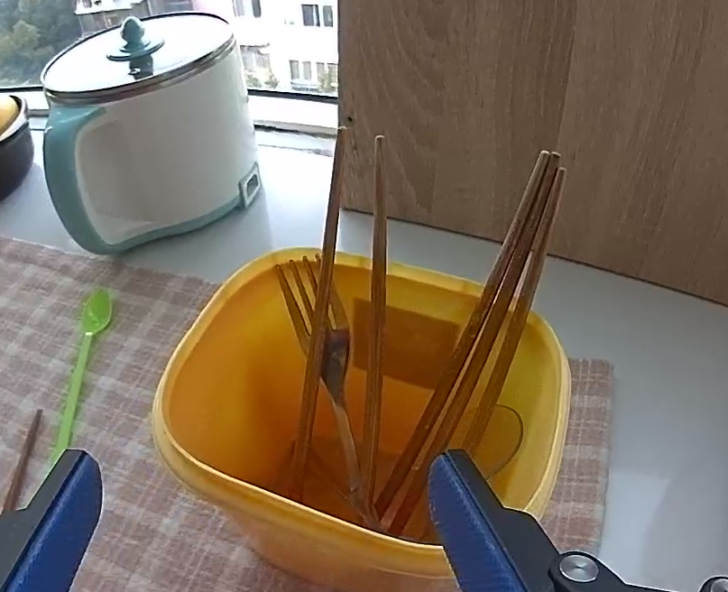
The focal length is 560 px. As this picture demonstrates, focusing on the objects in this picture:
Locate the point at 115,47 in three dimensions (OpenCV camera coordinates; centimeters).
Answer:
(-19.9, -21.2, 39.8)

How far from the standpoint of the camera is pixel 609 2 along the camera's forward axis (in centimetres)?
31.2

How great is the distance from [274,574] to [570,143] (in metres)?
0.348

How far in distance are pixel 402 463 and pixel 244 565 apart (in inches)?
4.31

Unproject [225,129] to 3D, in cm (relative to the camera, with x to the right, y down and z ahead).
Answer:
(-10.8, -13.4, 42.0)

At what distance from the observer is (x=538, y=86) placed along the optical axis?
1.199 ft

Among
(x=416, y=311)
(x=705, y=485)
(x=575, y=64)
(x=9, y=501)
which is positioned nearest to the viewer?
(x=416, y=311)

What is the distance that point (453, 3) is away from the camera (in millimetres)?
347

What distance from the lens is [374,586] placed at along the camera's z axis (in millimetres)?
218

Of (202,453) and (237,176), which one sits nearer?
(202,453)

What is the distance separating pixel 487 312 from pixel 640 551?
195 mm

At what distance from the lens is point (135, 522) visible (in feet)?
0.936

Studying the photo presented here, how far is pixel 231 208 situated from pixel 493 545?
16.53 inches

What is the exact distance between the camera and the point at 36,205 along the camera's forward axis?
0.499 metres

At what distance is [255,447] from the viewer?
0.277 metres

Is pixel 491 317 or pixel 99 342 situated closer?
pixel 491 317

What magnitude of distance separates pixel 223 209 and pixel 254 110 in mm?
169

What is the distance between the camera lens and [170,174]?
40.7 cm

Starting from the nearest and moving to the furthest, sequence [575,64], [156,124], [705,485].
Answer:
[705,485] < [575,64] < [156,124]

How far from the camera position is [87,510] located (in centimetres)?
9.9

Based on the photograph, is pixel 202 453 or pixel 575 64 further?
pixel 575 64

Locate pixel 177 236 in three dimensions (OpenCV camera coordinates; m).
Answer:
(-0.159, -0.052, 0.457)

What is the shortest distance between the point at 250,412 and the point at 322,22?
413mm
